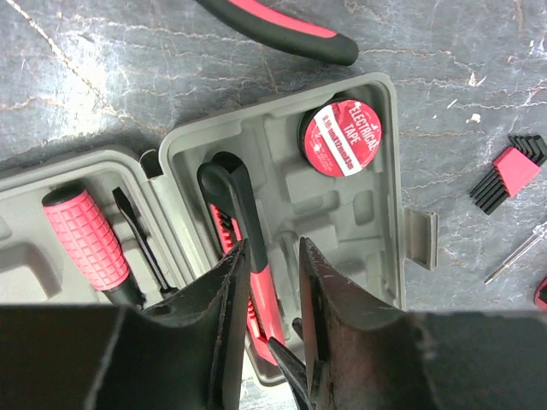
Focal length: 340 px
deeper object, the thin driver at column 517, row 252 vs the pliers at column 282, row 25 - The thin driver
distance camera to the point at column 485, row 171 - 23.9cm
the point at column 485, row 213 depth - 25.8cm
